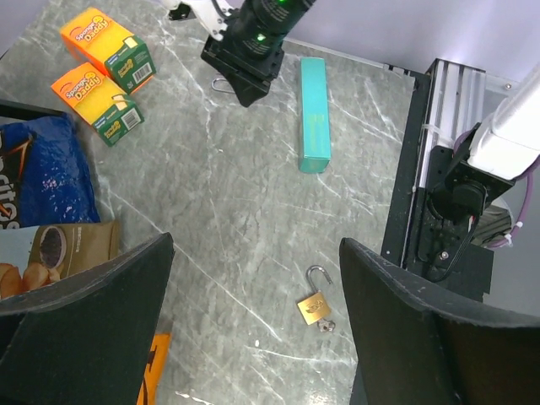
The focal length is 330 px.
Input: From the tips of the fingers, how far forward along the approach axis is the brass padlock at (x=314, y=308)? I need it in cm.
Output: 9.3 cm
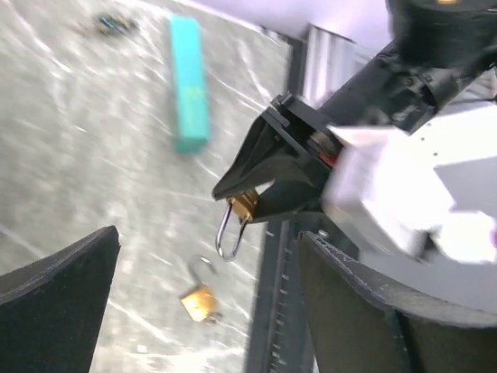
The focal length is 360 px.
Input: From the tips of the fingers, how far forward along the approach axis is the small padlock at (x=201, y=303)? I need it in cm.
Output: 9.7 cm
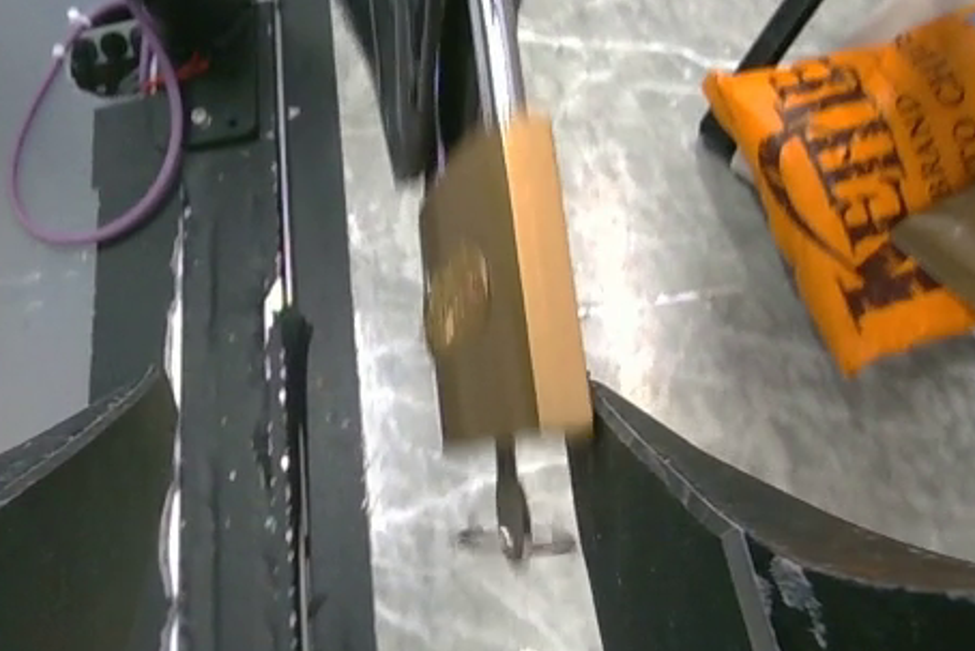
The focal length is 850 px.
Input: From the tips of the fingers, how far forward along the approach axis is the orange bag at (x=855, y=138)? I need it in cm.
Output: 23.8 cm
